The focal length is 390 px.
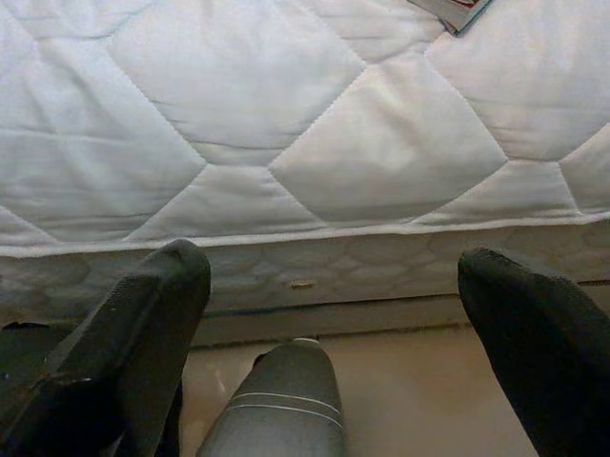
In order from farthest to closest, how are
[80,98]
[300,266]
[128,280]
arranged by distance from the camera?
[300,266] → [80,98] → [128,280]

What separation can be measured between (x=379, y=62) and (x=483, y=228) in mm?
146

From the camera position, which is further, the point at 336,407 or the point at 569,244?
the point at 569,244

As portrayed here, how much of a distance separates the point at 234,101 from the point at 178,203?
7.4 centimetres

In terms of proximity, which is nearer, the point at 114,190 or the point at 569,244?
the point at 114,190

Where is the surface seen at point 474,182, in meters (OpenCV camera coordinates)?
(0.113, -0.029, 0.254)

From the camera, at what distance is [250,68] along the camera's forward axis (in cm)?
22.5

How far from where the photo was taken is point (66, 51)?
0.222m

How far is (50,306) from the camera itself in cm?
37.7

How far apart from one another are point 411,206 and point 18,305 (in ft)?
1.210

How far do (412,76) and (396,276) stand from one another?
212 mm

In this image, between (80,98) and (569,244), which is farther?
(569,244)

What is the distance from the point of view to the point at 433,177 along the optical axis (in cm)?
24.9

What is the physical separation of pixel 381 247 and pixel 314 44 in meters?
0.160

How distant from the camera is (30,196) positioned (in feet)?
0.769

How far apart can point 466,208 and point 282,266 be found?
0.152 m

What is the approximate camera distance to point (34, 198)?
9.25 inches

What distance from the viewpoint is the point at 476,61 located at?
22.8cm

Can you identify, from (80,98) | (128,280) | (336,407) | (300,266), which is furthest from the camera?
(300,266)

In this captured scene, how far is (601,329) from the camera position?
0.062 m

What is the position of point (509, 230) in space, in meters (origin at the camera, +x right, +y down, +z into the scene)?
(0.160, 0.004, 0.298)

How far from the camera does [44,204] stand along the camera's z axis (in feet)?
0.781

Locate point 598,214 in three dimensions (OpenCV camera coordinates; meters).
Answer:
(0.218, -0.008, 0.284)
